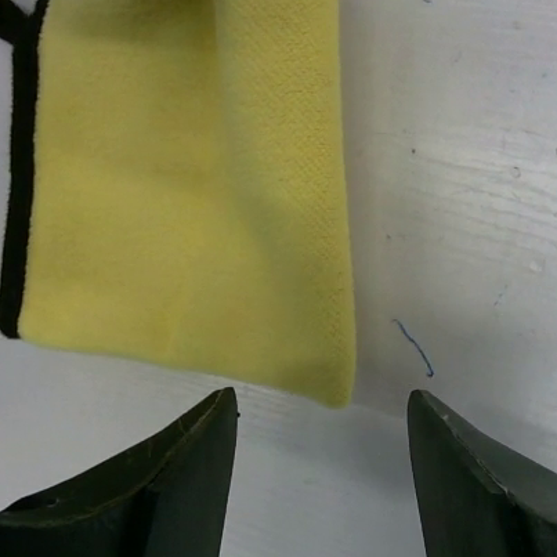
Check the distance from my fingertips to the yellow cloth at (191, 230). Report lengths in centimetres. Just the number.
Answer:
8.9
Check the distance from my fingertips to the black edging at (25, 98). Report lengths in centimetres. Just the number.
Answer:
18.6
